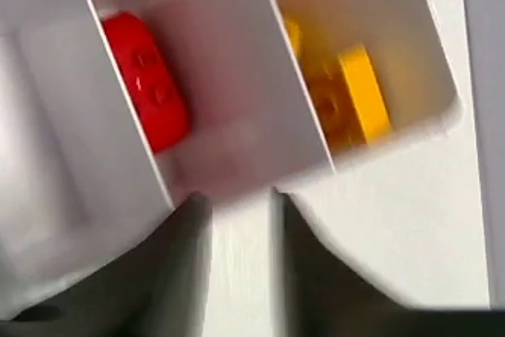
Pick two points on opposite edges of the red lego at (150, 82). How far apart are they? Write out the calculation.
Physical size: about 5.9 cm
Edges: (122, 13), (175, 143)
Apparent size = sqrt((175 - 122)^2 + (143 - 13)^2) = 140 px
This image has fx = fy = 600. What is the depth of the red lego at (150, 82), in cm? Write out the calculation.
Depth = focal length * physical size / apparent size = 600 * 5.9 / 140 = 25.3 cm
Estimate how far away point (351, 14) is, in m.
0.230
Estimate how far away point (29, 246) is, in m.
0.250
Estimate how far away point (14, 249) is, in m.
0.246
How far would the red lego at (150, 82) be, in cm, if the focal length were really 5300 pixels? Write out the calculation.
Depth = focal length * physical size / apparent size = 5300 * 5.9 / 140 = 223.4 cm
